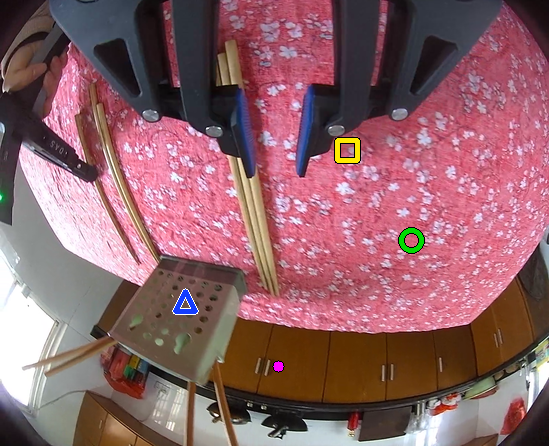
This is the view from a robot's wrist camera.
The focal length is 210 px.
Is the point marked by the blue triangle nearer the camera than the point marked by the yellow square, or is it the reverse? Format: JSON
{"estimate": "point marked by the yellow square"}
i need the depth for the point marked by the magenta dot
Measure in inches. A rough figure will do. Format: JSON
{"estimate_in": 40}
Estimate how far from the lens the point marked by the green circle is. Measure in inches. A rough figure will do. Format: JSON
{"estimate_in": 6}
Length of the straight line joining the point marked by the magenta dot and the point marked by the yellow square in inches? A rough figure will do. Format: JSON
{"estimate_in": 49}
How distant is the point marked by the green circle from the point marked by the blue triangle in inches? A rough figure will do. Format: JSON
{"estimate_in": 9}
